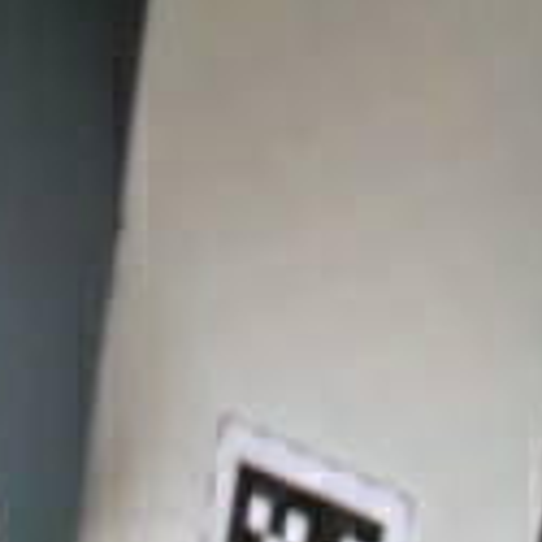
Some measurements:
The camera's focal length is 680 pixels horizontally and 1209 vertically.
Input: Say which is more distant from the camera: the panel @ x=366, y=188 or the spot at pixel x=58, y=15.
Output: spot at pixel x=58, y=15
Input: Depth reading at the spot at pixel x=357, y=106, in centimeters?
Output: 8.4
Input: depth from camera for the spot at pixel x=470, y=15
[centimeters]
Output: 8.2
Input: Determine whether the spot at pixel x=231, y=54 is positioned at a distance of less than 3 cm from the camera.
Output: No.
